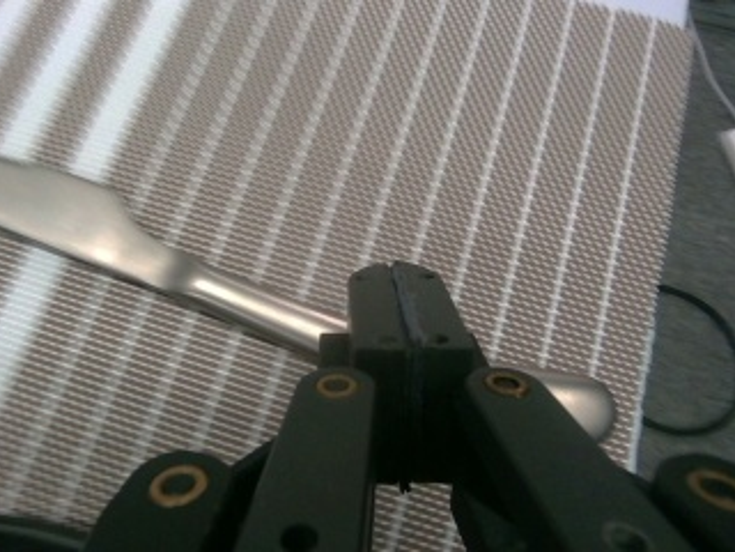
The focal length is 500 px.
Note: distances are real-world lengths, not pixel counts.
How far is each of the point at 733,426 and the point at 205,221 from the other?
957mm

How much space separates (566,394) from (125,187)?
12.7cm

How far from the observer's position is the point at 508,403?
6.9cm

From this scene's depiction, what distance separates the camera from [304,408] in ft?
0.219

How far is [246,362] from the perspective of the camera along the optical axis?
0.125m

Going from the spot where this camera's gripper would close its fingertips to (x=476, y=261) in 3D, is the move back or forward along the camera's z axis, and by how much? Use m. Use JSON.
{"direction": "forward", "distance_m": 0.023}

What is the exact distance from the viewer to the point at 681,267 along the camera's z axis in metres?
0.871

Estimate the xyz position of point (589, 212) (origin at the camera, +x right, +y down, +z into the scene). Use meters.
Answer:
(0.061, -0.018, 0.141)

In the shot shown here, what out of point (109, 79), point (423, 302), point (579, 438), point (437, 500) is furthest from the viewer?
point (109, 79)

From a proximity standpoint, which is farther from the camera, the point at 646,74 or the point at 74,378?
the point at 646,74

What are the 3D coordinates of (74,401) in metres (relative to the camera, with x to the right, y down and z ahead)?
(-0.073, 0.031, 0.120)

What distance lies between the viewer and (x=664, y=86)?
0.153 metres

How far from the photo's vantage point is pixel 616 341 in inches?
5.22

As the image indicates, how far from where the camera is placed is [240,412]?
12.2cm

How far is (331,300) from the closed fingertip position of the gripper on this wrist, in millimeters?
21

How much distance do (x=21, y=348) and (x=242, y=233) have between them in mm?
63

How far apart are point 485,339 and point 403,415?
57mm

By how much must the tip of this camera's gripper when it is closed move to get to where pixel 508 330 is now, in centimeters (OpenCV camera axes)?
(3.3, 0.8, 1.9)

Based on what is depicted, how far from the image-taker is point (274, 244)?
13.3 centimetres

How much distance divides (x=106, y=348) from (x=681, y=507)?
121mm

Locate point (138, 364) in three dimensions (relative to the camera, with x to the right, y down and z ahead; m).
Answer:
(-0.058, 0.022, 0.123)

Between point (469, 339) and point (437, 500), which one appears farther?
point (437, 500)

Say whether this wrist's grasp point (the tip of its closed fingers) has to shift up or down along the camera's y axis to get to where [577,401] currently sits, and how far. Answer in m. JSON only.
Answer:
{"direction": "down", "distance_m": 0.024}

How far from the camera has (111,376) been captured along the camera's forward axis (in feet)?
0.400

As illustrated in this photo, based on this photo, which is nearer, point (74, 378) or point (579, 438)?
point (579, 438)

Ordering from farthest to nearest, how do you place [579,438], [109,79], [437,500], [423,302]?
[109,79] → [437,500] → [423,302] → [579,438]
